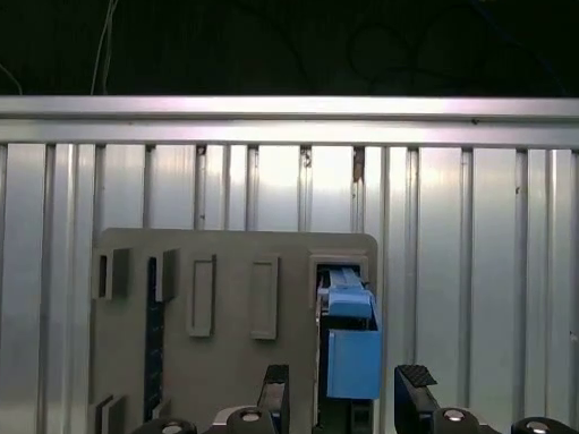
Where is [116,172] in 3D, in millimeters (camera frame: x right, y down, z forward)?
(-134, -34, 354)

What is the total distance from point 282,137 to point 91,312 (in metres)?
0.200

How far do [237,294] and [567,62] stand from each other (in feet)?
3.869

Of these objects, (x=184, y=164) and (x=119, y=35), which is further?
(x=119, y=35)

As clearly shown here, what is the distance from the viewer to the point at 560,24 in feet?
3.651

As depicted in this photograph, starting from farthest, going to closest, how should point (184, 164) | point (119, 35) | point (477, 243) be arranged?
point (119, 35) → point (184, 164) → point (477, 243)

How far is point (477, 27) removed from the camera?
1.133m

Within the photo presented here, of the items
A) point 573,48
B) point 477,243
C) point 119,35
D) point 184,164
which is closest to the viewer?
point 477,243

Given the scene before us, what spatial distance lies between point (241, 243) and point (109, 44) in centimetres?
114.2

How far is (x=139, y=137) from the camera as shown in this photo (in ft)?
1.156

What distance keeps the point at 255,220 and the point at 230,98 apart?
0.096 metres

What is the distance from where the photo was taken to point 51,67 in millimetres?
1274

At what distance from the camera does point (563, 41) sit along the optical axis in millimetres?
1112

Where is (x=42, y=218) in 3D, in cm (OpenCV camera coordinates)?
(-19.3, 0.1, 35.9)

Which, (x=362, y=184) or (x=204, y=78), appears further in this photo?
(x=204, y=78)

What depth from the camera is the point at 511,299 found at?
0.322 m

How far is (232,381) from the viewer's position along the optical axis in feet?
1.091

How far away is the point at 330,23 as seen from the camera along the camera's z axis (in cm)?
117.6

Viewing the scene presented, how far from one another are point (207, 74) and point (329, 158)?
0.974m

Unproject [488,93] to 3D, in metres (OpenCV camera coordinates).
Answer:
(0.519, -0.322, 1.133)

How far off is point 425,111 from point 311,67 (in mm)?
912

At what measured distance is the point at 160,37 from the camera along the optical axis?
1.234m

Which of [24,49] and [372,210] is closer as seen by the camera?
[372,210]
